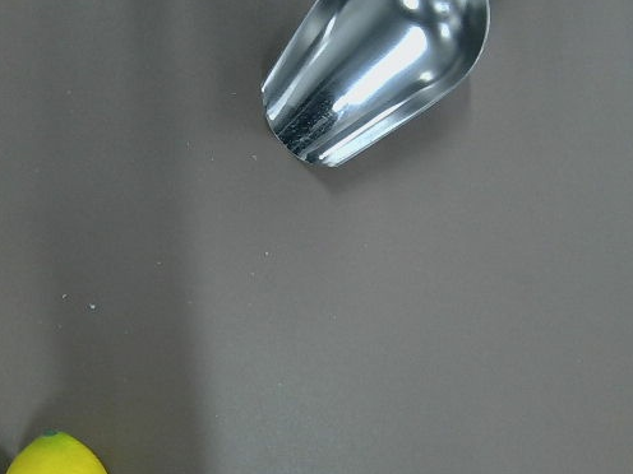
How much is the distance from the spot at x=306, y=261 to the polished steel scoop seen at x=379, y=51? around 5.4 inches
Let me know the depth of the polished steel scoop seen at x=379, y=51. around 14.1 inches
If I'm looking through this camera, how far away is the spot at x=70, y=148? around 14.7 inches
